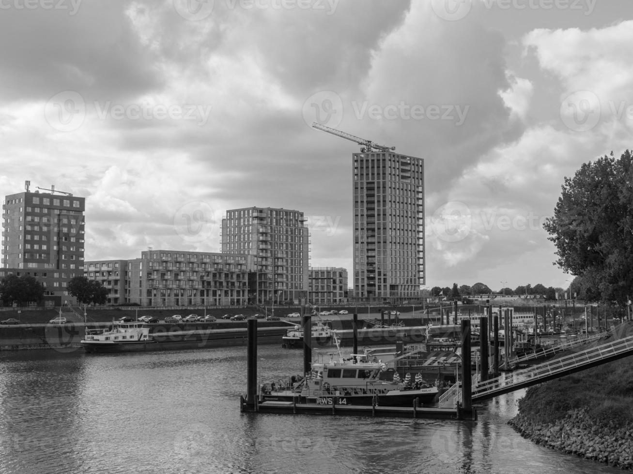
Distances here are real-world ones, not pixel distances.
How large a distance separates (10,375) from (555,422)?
2426 inches

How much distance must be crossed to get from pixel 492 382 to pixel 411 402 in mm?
10168

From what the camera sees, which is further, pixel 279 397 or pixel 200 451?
pixel 279 397

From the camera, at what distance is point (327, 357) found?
7881 cm

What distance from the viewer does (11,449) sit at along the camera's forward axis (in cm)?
4069

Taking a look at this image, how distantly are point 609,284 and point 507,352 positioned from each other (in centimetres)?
2277

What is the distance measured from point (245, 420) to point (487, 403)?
862 inches

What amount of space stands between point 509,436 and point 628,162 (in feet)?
108

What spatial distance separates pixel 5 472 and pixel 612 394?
128 ft

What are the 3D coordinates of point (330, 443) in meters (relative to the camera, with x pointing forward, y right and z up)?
(41.69, 0.94, -13.80)

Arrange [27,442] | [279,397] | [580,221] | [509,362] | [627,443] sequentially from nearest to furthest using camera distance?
[627,443] < [27,442] < [279,397] < [580,221] < [509,362]

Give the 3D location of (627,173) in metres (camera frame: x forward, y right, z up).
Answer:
(59.91, 29.78, 6.10)

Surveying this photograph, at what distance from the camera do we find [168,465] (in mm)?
37719

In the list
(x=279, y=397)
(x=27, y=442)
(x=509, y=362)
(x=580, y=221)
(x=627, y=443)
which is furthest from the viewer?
(x=509, y=362)

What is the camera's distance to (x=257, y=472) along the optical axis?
36406 millimetres

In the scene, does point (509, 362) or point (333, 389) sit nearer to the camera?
point (333, 389)

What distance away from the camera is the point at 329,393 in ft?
169

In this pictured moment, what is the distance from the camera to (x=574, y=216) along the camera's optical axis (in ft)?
203

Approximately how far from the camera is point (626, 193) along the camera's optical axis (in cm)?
5600

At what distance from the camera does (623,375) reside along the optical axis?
47188 millimetres

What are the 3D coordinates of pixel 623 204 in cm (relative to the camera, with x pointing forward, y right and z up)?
(5947, 2915, 306)

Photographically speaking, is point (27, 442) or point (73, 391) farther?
point (73, 391)

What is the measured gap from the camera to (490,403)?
5597 cm
